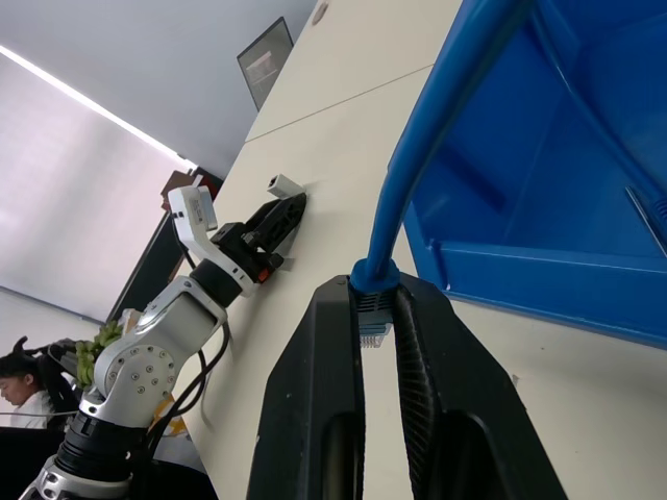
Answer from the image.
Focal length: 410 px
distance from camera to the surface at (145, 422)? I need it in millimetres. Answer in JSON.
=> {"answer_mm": 330}
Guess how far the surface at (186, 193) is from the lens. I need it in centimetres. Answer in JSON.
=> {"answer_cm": 34.7}
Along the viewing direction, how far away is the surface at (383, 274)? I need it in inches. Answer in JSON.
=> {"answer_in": 3.5}
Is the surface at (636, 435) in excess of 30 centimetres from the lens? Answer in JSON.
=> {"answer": false}
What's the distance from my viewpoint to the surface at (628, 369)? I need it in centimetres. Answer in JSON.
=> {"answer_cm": 14.7}
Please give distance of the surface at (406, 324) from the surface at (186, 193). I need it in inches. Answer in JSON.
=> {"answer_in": 12.1}
